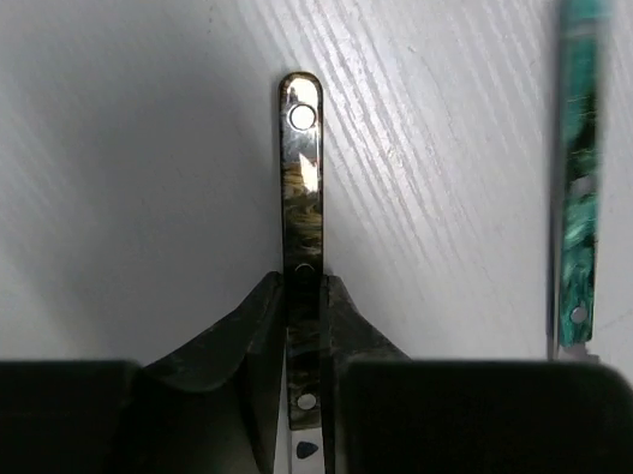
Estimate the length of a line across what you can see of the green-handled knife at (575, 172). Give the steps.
Physical span ≈ 1.5 cm
Opposite edges: (550, 172), (598, 173)
Apparent span = √((598 − 550)² + (173 − 172)²) = 48 px
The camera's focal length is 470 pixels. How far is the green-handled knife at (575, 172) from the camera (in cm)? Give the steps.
Depth = focal length × physical span ÷ apparent span = 470 × 1.5 ÷ 48 = 14.7 cm
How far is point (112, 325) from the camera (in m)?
0.145
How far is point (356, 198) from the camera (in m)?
0.143
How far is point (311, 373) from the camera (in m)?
0.153
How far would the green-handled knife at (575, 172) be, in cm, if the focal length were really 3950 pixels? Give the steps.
Depth = focal length × physical span ÷ apparent span = 3950 × 1.5 ÷ 48 = 123.4 cm
